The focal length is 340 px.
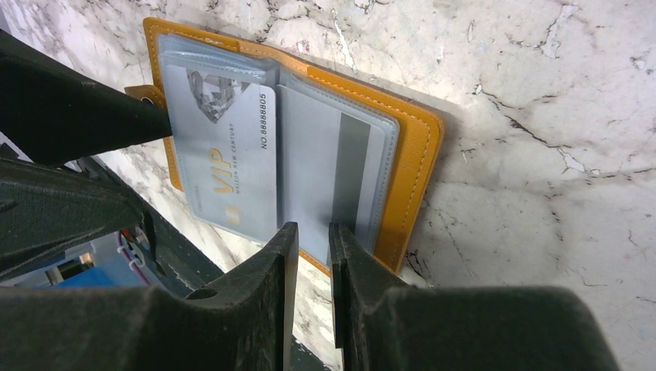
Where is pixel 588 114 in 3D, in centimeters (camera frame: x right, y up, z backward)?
(6.5, 1.9, -8.4)

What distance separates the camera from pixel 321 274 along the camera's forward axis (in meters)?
0.187

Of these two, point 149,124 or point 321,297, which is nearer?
point 149,124

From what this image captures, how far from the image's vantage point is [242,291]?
0.244 ft

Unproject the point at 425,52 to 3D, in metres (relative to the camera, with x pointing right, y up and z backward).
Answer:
(0.030, 0.042, -0.104)

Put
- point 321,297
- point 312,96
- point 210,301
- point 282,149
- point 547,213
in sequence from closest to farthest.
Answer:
1. point 210,301
2. point 547,213
3. point 312,96
4. point 282,149
5. point 321,297

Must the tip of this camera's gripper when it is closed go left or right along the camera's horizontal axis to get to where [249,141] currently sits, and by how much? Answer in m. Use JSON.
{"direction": "left", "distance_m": 0.029}

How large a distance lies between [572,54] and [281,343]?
105 millimetres

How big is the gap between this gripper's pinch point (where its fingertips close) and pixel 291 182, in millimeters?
24

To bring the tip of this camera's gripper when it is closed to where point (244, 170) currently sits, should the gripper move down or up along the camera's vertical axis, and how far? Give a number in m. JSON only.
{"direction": "up", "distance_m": 0.027}

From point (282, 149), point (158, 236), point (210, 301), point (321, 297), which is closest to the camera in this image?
point (210, 301)

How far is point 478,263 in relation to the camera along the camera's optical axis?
0.120 metres

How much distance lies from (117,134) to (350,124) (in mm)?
117

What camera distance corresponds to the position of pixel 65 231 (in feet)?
0.388

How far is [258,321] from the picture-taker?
0.061 meters

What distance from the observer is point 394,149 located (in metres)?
0.115

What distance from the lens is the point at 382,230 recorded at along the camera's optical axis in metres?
0.135

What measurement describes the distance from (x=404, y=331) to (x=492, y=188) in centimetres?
8.8

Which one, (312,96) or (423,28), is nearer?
(423,28)

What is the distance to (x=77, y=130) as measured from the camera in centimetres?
15.7

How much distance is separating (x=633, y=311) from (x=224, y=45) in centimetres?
17.6

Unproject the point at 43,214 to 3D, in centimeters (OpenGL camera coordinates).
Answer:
(-9.7, -0.9, -11.2)

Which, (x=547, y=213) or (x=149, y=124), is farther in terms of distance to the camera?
(x=149, y=124)

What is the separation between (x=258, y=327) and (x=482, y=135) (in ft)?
0.276

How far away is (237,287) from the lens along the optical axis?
2.99 inches

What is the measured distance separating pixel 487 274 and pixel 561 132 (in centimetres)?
5.5

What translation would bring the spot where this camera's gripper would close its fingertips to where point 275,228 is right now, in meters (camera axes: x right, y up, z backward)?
(-0.021, -0.002, -0.022)
